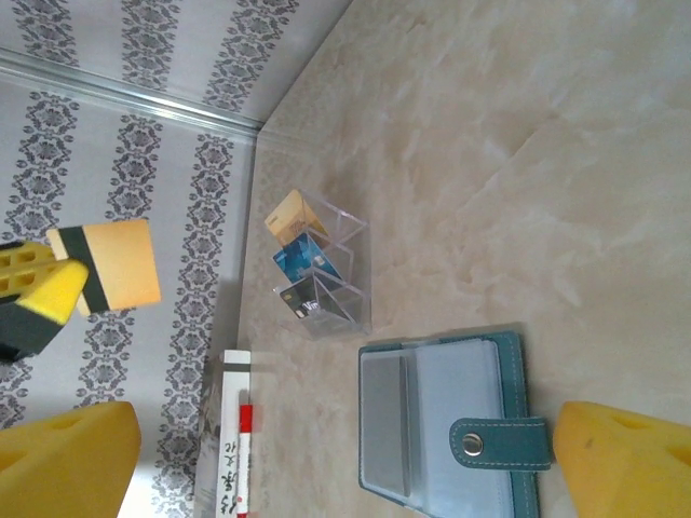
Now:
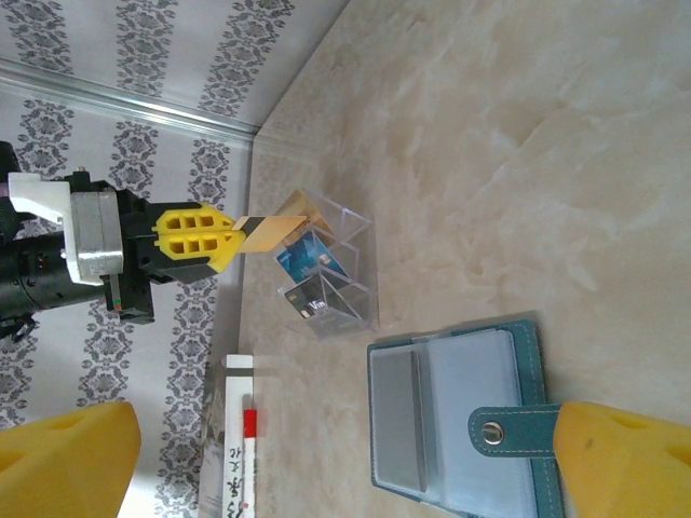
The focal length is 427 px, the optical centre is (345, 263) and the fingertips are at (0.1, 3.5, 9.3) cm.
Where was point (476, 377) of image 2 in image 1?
[461, 386]
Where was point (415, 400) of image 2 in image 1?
[402, 406]
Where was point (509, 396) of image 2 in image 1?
[491, 407]
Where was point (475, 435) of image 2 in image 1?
[456, 445]
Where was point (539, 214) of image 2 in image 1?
[528, 225]
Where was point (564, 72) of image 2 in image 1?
[557, 83]
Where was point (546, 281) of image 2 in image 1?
[533, 293]
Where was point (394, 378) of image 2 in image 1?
[383, 382]
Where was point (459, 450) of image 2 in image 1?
[441, 458]
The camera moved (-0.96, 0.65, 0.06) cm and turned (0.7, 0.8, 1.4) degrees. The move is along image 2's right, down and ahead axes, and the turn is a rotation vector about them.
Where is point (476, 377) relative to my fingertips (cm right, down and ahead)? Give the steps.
In image 1: (461, 386)
Lens distortion: small
Without the rotation = (461, 386) rotated by (-0.7, -0.8, -1.4) degrees = (458, 388)
Parallax in x = 458 - 476 = -18 px
Pixels from centre = 458 - 345 = 113 px
Depth = (focal length * move right - pixels from centre * move ahead) / parallax = (427 * (-0.96) - 113 * 0.06) / (-18) = (-409.92 - 6.78) / (-18) = -416.7 / (-18) = 23.1 cm
Right of the camera = (x - centre x) * depth / focal length = (476 - 345) * 23.1 / 427 = 7.1 cm
Down from the camera = (y - centre y) * depth / focal length = (377 - 263) * 23.1 / 427 = 6.2 cm
From the fingertips = (right, down, depth) - fingertips = (7.1, 6.2, 23.1) - (0.1, 3.5, 9.3) = (7.0, 2.7, 13.8) cm
Would closing now pinch that exact spot? no
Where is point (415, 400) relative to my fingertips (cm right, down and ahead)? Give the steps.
In image 1: (402, 406)
Lens distortion: small
Without the rotation = (402, 406) rotated by (-0.7, -0.8, -1.4) degrees = (400, 410)
Parallax in x = 400 - 415 = -15 px
Pixels from centre = 400 - 345 = 55 px
Depth = (focal length * move right - pixels from centre * move ahead) / parallax = (427 * (-0.96) - 55 * 0.06) / (-15) = (-409.92 - 3.3) / (-15) = -413.22 / (-15) = 27.5 cm
Right of the camera = (x - centre x) * depth / focal length = (415 - 345) * 27.5 / 427 = 4.5 cm
Down from the camera = (y - centre y) * depth / focal length = (400 - 263) * 27.5 / 427 = 8.8 cm
From the fingertips = (right, down, depth) - fingertips = (4.5, 8.8, 27.5) - (0.1, 3.5, 9.3) = (4.4, 5.3, 18.2) cm
Would closing now pinch that exact spot? no
